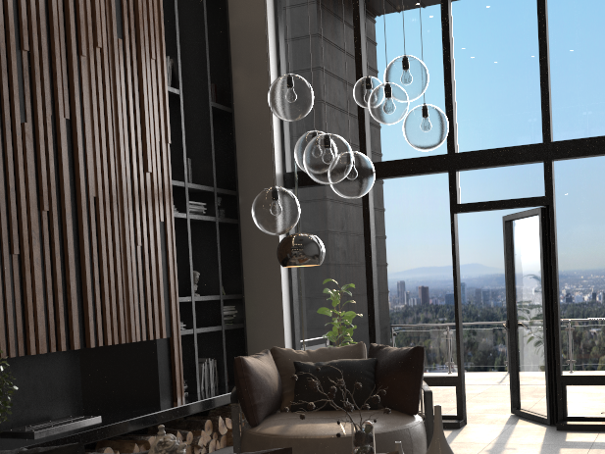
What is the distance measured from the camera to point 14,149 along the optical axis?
222 inches

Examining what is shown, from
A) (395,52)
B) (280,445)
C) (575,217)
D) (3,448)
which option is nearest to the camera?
(3,448)

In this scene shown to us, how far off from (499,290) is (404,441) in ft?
66.3

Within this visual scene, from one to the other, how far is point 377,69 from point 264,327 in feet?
8.96

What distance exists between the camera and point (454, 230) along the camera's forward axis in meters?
7.92

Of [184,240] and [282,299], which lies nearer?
[184,240]

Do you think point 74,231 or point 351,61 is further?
point 351,61

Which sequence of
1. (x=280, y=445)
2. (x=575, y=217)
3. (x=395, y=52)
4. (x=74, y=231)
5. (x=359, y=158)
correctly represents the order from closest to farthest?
(x=359, y=158) < (x=280, y=445) < (x=74, y=231) < (x=575, y=217) < (x=395, y=52)

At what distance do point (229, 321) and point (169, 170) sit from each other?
189 centimetres

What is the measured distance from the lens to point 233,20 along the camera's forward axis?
8.79 m

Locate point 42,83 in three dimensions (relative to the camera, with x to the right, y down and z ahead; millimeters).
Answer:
(-1746, -950, 5950)

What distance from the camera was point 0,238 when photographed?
17.9ft

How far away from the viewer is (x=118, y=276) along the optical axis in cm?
646

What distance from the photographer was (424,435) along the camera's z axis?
5.94 m

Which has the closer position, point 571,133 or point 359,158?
point 359,158

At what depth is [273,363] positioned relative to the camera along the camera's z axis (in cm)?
655

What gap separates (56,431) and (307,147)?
2.95 metres

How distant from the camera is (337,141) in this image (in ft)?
13.3

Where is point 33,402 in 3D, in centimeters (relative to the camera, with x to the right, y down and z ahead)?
(-196, 128, 617)

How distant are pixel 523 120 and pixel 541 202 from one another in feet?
2.55

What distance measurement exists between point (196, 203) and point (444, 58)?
104 inches

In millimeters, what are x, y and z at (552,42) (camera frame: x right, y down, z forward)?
(2200, -1605, 7755)

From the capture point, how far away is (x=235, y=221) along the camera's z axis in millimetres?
8584
